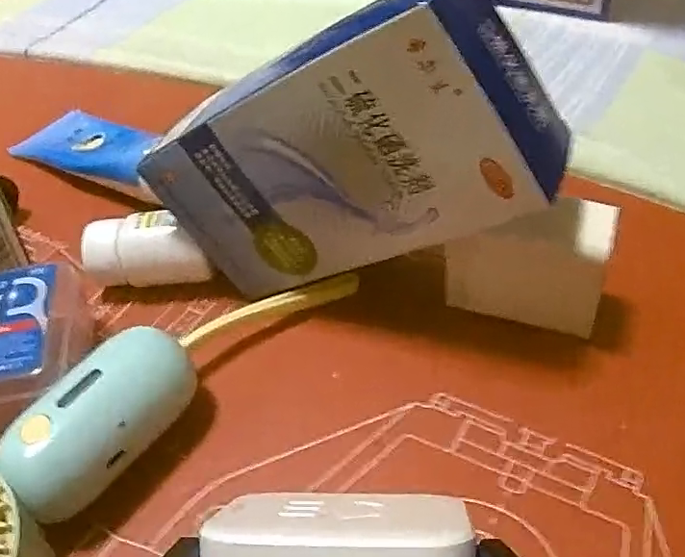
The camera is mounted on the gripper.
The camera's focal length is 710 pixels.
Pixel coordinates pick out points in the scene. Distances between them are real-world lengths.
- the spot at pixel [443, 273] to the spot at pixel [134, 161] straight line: 13.3 cm.
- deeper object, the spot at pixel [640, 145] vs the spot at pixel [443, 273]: The spot at pixel [640, 145].
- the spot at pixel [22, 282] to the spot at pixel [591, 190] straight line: 22.0 cm.
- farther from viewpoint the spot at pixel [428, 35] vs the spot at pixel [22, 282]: The spot at pixel [22, 282].
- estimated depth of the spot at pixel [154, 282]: 25.4 cm.
